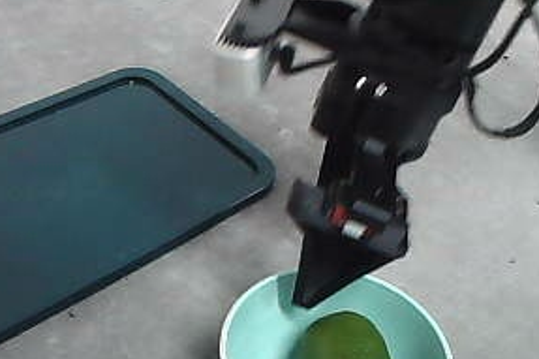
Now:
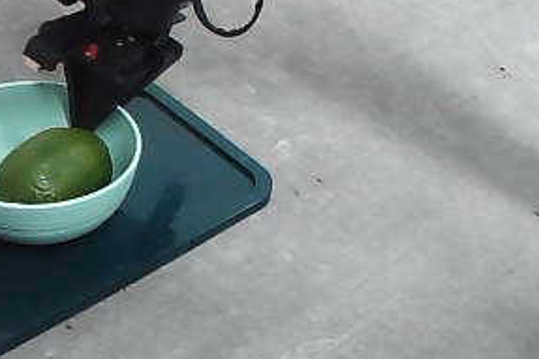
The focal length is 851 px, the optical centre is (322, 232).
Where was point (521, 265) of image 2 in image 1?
[523, 254]
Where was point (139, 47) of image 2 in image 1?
moved
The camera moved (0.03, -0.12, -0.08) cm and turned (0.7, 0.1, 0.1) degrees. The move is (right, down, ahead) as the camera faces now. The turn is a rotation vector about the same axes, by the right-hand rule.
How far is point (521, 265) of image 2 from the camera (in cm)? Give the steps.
In image 1: (523, 254)
Lens distortion: small
Without the rotation = (523, 254) rotated by (-0.7, -0.1, -0.1) degrees = (522, 264)
Parallax in x = 522 - 521 = 1 px, too small to triangulate
Depth ≈ 60.3 cm
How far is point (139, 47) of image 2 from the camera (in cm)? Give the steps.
In image 1: it moved, so can't triangulate
Depth ≈ 51.3 cm
